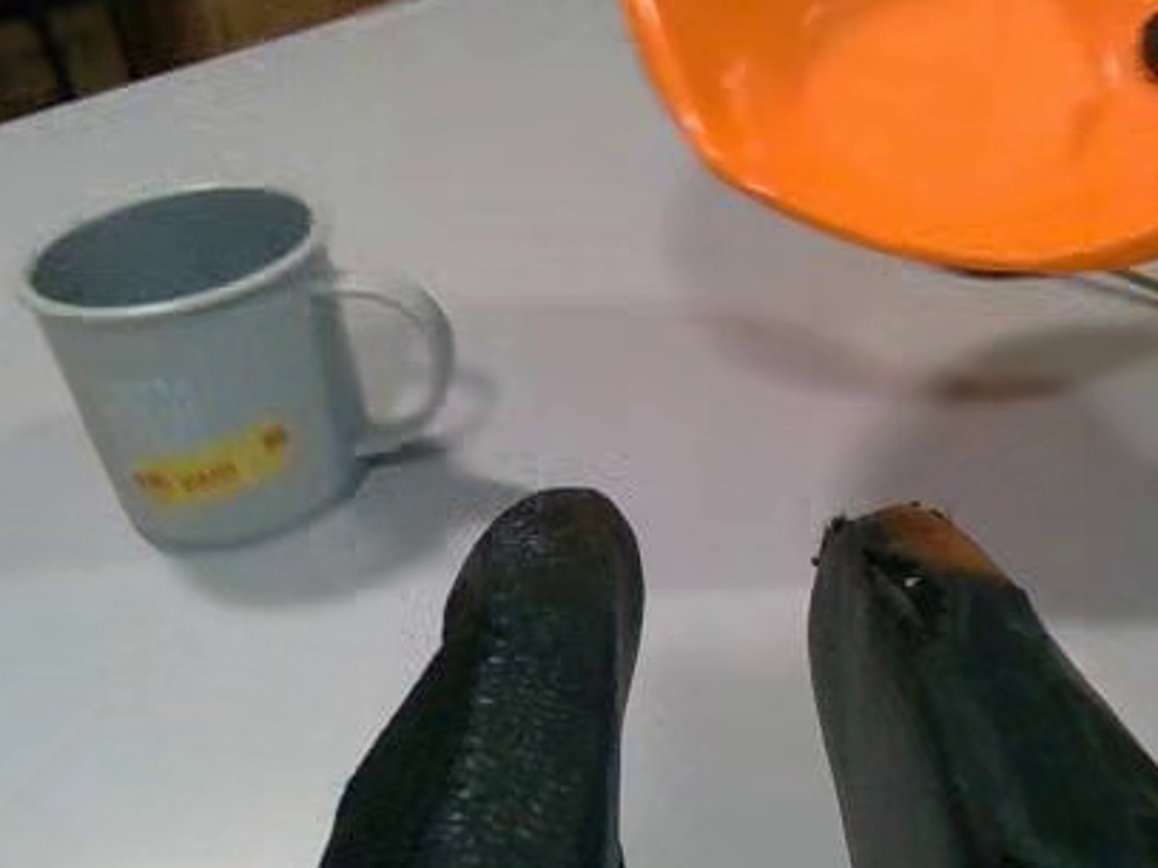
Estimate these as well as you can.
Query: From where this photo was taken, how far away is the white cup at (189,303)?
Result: 28.2 cm
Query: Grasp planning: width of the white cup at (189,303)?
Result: 9.0 cm
